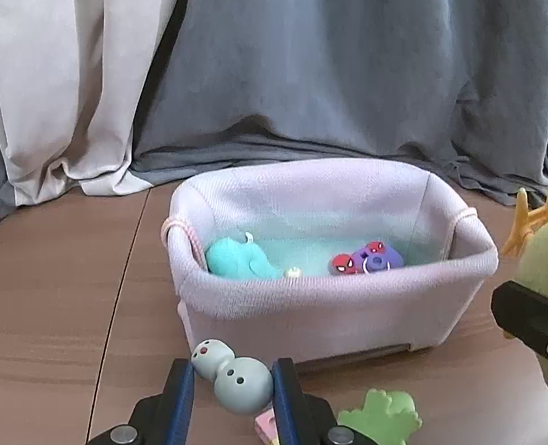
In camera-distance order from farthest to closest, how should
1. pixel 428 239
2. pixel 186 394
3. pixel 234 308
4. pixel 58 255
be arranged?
1. pixel 58 255
2. pixel 428 239
3. pixel 234 308
4. pixel 186 394

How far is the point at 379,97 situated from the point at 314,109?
105 millimetres

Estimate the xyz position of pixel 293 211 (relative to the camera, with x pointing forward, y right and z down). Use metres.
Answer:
(0.302, 0.017, -0.010)

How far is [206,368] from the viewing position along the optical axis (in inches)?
4.41

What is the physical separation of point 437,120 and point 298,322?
0.475 m

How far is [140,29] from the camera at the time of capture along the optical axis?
36.2cm

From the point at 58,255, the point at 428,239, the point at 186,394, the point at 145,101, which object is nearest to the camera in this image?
the point at 186,394

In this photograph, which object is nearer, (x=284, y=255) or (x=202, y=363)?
(x=202, y=363)

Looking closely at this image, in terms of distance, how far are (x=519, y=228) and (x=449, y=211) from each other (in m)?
0.144

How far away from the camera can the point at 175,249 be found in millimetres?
199

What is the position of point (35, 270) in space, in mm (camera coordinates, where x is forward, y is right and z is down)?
(344, -283, 48)

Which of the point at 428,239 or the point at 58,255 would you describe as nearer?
the point at 428,239

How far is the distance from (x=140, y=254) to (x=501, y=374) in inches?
15.69

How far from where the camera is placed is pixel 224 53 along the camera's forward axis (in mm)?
398

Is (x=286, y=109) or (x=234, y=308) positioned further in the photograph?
(x=286, y=109)

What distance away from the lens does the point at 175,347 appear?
0.272m

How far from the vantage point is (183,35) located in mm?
390

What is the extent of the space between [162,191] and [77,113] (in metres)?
0.173

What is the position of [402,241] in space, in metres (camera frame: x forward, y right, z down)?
(0.320, 0.124, 0.015)

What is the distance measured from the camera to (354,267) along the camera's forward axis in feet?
1.010

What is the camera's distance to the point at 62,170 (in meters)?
0.477

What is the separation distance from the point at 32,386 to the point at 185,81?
0.388 metres

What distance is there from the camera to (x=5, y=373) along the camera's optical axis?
0.226m
